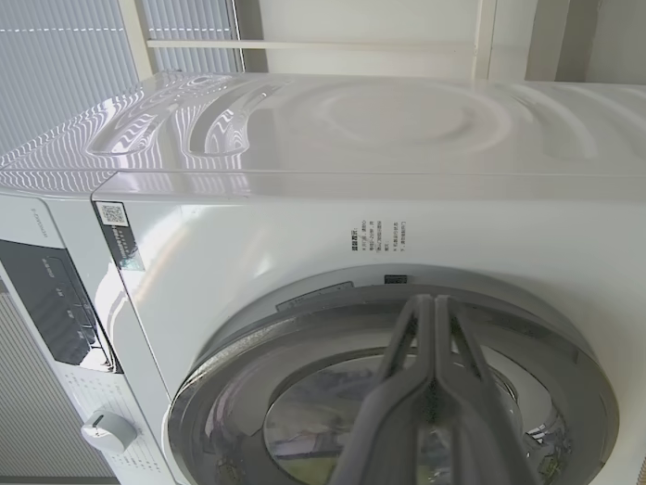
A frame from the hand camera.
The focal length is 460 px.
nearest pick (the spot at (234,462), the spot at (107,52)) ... spot at (234,462)
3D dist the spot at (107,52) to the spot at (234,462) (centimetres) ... 89
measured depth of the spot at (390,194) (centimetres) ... 34
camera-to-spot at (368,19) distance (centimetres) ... 99
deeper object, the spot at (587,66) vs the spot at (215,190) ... spot at (587,66)
